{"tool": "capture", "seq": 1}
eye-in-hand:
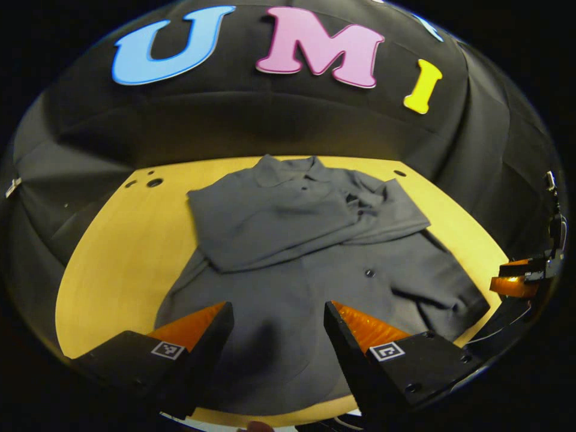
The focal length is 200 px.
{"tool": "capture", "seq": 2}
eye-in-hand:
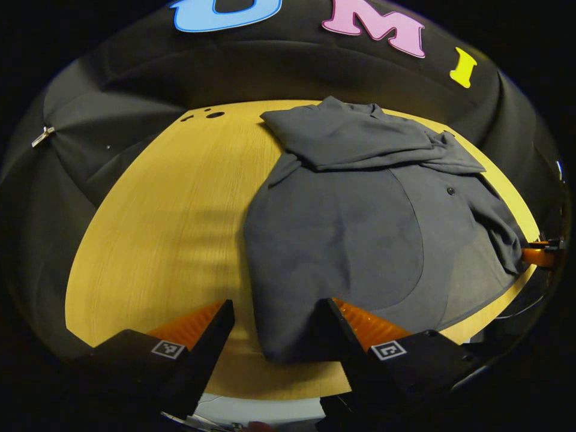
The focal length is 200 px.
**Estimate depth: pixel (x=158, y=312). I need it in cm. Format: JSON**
{"estimate_cm": 12.7}

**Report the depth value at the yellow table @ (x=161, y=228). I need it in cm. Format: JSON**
{"estimate_cm": 19.4}

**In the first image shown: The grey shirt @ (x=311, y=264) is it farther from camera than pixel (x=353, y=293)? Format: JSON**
{"estimate": true}

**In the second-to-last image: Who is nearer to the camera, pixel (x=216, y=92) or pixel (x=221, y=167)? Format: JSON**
{"estimate": "pixel (x=216, y=92)"}

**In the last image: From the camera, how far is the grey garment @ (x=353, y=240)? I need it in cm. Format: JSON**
{"estimate_cm": 17.8}

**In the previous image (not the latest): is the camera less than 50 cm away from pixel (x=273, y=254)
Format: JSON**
{"estimate": true}

